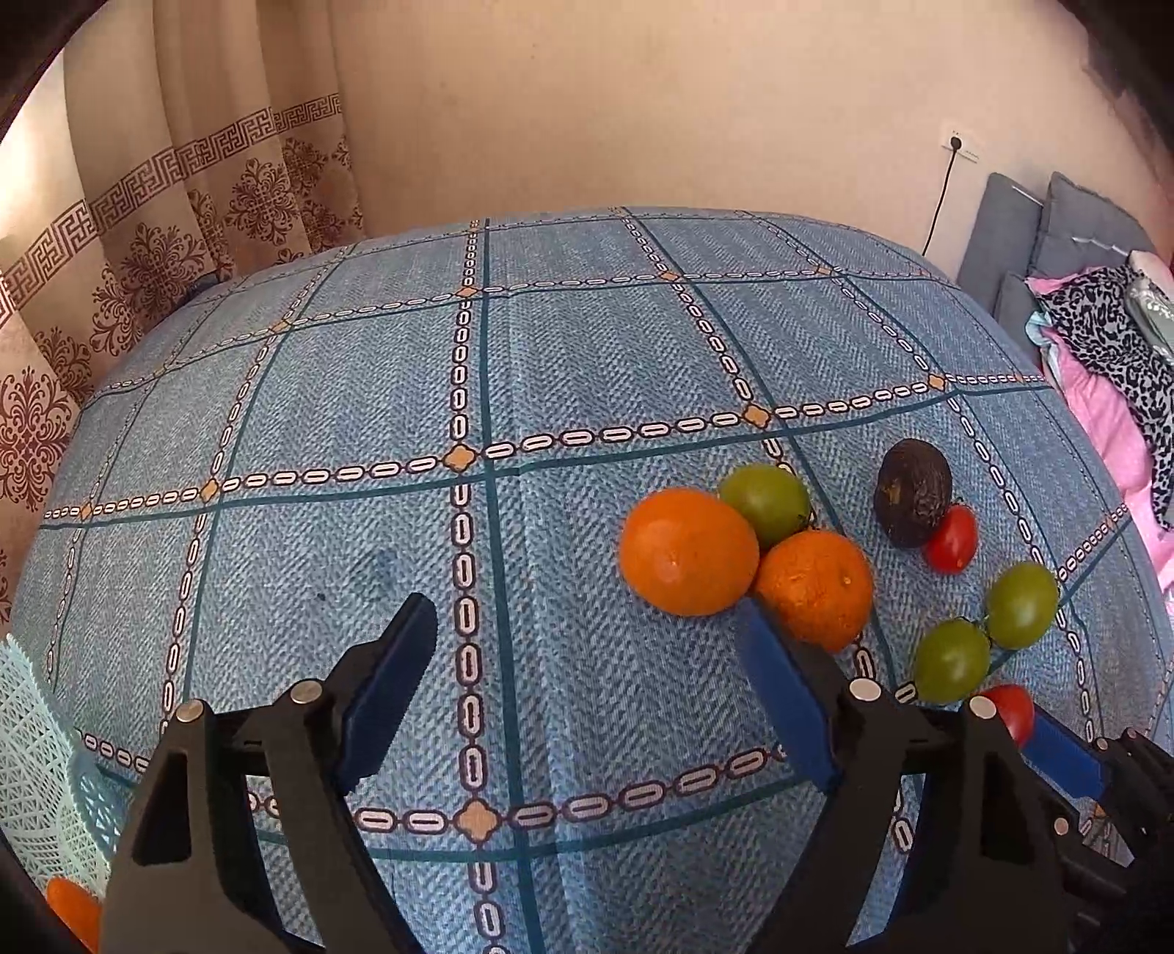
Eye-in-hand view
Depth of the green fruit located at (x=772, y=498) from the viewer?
137 millimetres
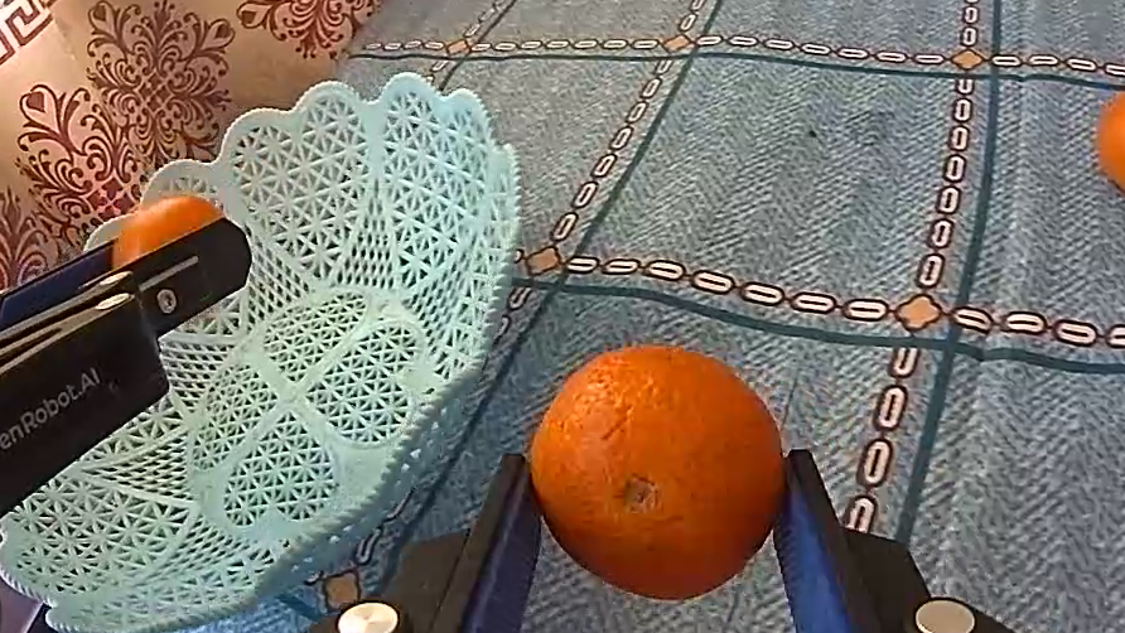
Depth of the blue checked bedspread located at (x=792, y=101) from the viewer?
293 millimetres
